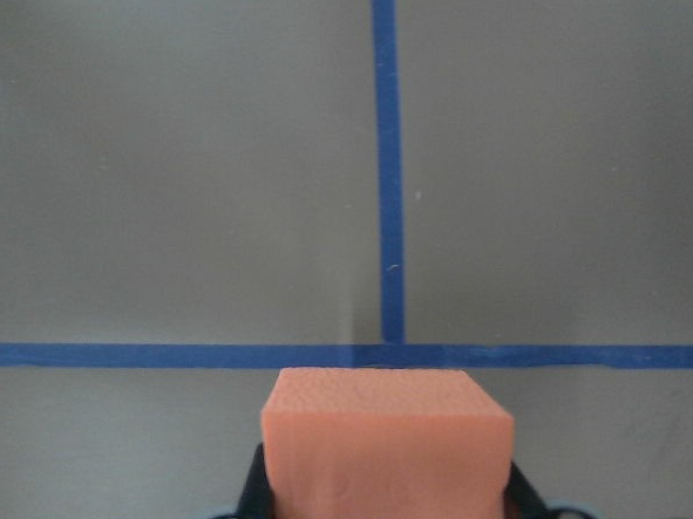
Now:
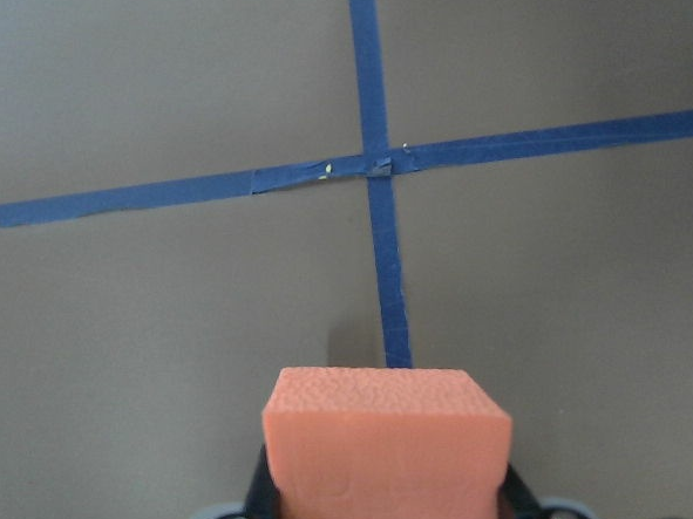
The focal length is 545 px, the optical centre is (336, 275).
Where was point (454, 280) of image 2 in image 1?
out of view
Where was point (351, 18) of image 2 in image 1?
out of view
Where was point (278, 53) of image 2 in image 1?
out of view
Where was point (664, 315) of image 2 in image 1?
[51, 517]
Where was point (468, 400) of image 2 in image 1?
moved
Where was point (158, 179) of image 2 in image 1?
out of view
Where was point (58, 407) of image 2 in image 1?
out of view
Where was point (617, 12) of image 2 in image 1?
[47, 246]
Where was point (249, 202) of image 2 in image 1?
out of view
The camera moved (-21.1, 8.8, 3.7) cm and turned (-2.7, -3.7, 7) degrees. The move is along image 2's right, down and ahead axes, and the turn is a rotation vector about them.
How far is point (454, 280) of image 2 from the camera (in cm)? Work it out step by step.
Same point in image 1: out of view, so can't triangulate
Depth ≈ 20.5 cm
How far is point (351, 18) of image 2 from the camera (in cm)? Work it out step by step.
Same point in image 1: out of view, so can't triangulate
Depth ≈ 20.8 cm
